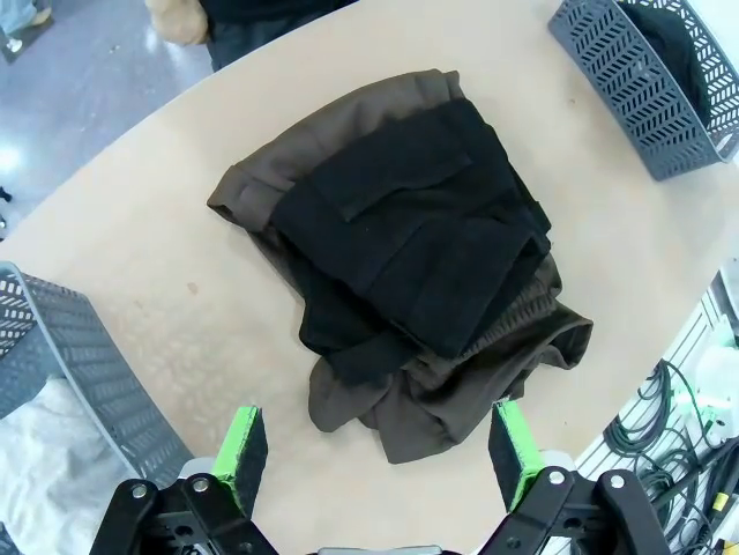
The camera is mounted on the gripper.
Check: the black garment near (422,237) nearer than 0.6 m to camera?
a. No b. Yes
b. Yes
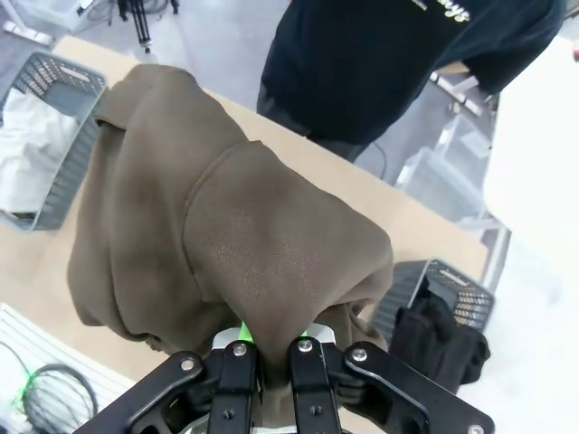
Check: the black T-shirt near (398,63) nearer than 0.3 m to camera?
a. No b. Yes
a. No
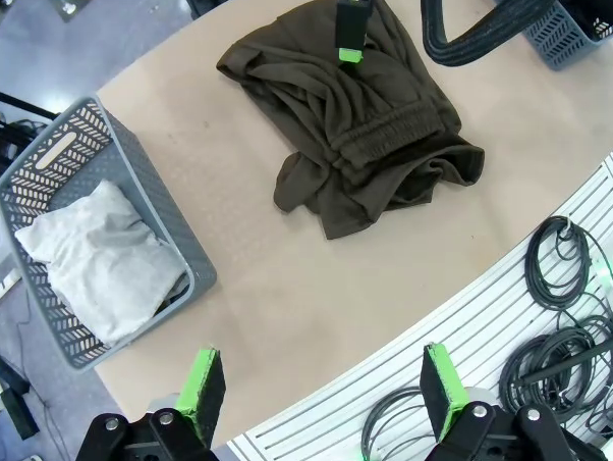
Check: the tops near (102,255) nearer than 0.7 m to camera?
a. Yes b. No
a. Yes
